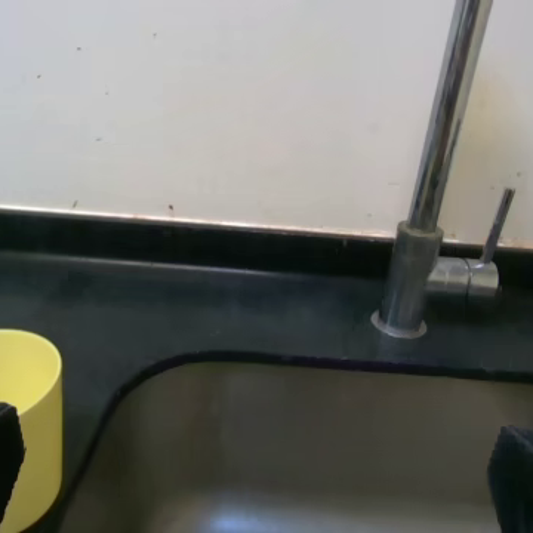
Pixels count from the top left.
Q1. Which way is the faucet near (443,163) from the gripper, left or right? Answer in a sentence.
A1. The lateral correction needed for the faucet near (443,163) is to the right.

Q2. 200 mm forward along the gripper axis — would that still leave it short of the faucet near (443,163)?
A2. yes

